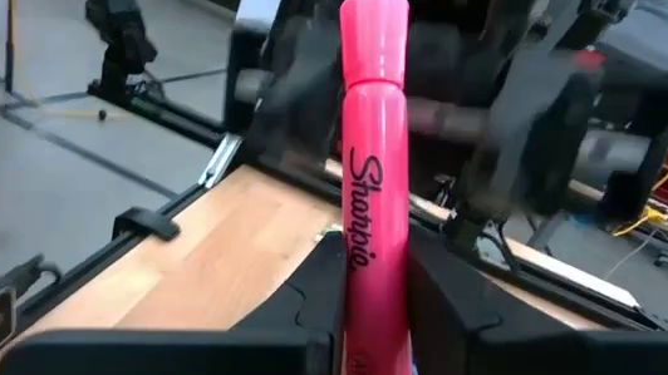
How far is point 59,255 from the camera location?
1382 mm

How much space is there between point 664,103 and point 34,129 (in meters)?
2.442

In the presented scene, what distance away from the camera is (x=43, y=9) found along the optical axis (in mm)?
3438

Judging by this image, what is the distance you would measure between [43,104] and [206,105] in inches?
43.15

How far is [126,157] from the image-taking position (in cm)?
207.5

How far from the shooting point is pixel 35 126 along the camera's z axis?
78.69 inches

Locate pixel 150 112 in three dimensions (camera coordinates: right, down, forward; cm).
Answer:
(-29.5, -12.1, 64.3)

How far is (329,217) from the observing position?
1.935 feet

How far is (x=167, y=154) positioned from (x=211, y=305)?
2.081m

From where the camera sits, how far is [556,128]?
13.7cm

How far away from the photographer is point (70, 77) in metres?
2.629

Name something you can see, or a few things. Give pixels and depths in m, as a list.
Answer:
- pink highlighter [373,164]: 0.092 m

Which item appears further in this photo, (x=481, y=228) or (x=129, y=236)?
(x=481, y=228)

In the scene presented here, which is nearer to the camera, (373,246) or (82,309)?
(373,246)

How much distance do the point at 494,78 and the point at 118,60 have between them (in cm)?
62.4

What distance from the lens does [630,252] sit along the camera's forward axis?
381.4cm

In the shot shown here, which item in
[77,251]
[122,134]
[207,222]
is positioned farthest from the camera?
[122,134]

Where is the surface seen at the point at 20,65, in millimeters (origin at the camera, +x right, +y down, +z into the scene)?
(-1971, -766, 2491)
